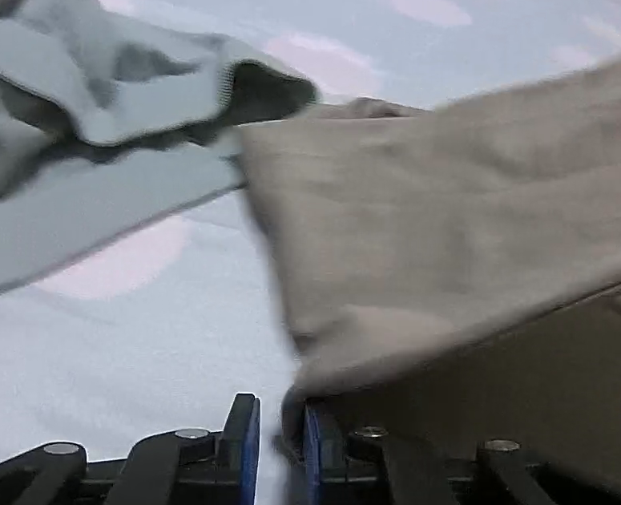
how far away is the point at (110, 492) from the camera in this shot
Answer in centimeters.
Around 8.0 cm.
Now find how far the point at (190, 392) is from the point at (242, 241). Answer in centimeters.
6.7 cm
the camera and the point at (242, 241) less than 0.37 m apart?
yes
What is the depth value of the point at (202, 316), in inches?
About 7.6 in.
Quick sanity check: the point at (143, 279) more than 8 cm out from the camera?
yes
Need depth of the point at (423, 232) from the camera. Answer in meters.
Looks like 0.207 m.
